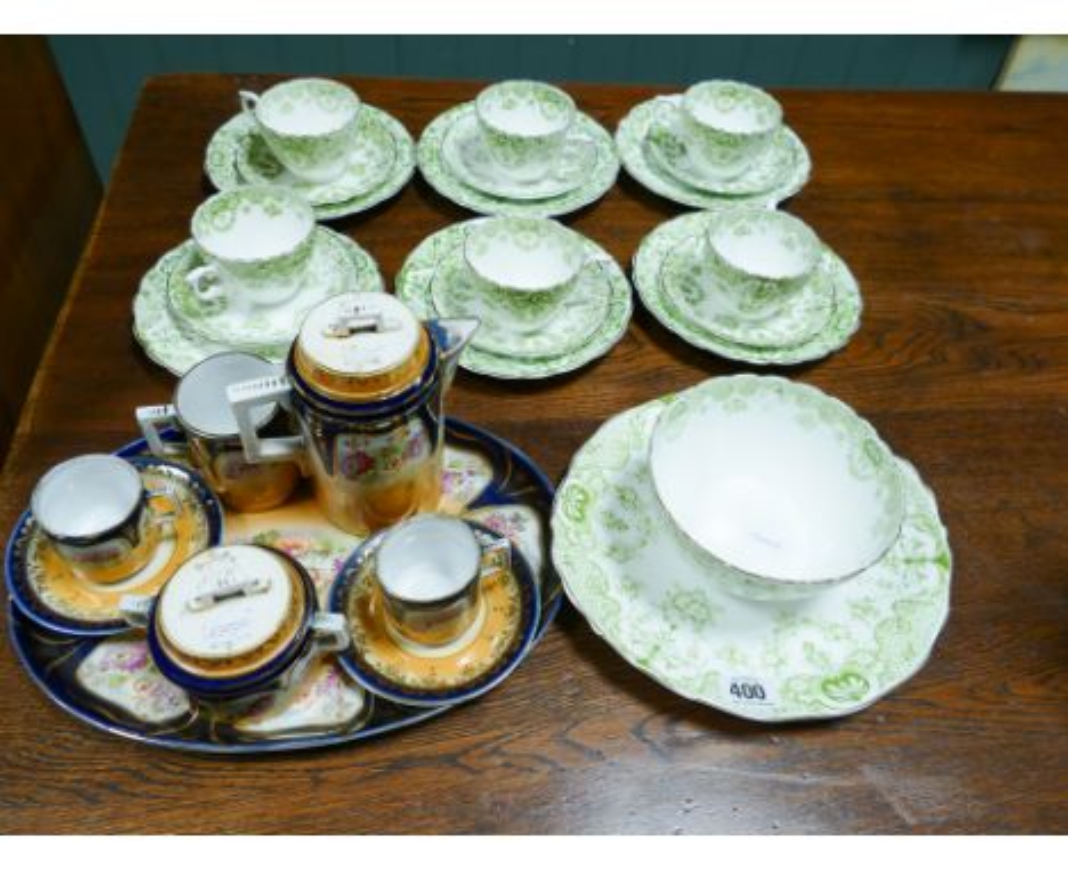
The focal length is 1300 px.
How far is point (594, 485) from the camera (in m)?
0.722
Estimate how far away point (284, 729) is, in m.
0.638
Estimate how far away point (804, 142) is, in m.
0.972
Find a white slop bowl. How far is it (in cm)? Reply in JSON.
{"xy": [774, 485], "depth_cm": 74.3}
